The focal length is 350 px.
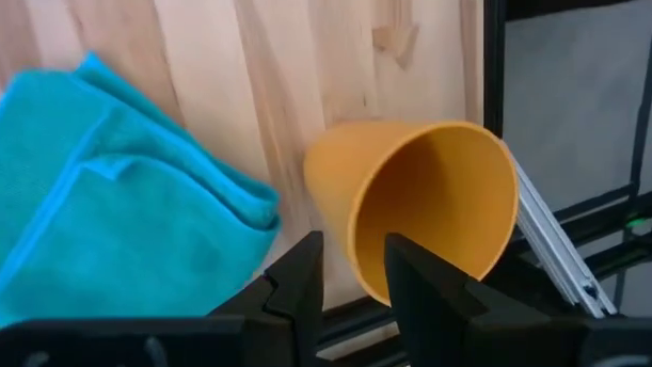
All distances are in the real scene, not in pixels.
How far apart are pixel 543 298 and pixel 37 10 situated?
391mm

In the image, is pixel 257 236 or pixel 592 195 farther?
pixel 592 195

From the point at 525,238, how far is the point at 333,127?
0.202 m

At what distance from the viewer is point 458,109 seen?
11.36 inches

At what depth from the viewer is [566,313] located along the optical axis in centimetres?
26.3

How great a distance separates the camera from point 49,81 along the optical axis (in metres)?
0.184

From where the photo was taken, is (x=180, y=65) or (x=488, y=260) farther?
(x=180, y=65)

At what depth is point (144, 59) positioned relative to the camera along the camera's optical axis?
20.3 centimetres

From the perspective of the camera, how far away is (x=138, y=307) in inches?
8.79

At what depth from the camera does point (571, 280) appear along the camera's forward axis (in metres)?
0.263

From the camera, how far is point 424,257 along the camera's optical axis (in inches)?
3.35

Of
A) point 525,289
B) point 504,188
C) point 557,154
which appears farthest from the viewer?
point 557,154

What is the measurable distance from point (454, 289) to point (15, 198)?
0.777 ft

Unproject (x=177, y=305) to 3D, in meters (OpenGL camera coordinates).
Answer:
(-0.101, -0.083, -0.232)

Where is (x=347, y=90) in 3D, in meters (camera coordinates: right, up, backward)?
(0.015, 0.068, -0.251)

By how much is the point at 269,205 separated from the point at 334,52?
0.115m

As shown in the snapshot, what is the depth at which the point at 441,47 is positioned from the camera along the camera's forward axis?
26.7cm

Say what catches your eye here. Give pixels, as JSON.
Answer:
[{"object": "cup", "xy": [423, 198]}]
